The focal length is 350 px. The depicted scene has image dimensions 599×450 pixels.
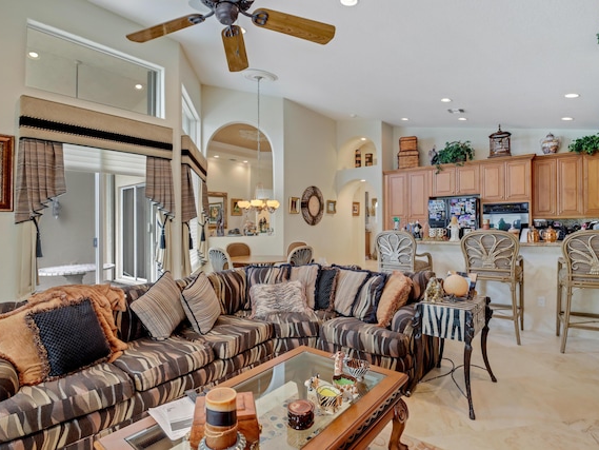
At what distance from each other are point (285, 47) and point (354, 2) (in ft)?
4.21

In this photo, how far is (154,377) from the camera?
2.09 metres

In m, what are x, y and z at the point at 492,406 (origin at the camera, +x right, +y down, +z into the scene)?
(1.37, 1.29, 2.53)

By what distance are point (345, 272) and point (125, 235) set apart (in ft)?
9.51

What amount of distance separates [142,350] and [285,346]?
3.77 ft

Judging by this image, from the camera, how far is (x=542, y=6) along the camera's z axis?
251 centimetres

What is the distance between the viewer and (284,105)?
629 centimetres

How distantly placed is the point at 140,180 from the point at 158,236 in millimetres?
744

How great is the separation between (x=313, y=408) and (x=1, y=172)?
3421 millimetres

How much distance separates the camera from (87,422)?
5.92 feet

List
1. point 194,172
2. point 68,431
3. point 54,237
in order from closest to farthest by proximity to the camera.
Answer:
point 68,431
point 54,237
point 194,172

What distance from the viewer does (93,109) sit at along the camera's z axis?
3641 mm

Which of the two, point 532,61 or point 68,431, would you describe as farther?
point 532,61

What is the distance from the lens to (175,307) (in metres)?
2.73

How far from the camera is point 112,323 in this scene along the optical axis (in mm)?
2409

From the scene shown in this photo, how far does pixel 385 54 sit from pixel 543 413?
343cm

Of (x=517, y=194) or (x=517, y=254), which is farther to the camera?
(x=517, y=194)

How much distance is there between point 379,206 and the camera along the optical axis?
7.28 meters

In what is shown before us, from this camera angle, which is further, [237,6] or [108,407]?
[237,6]

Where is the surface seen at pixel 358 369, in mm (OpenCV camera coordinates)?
(318, 784, 1908)

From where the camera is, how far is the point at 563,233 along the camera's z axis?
5535mm

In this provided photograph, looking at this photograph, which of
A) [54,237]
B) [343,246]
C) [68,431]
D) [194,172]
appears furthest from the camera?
[343,246]

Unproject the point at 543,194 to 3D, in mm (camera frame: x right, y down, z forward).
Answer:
(4017, -504, 5872)
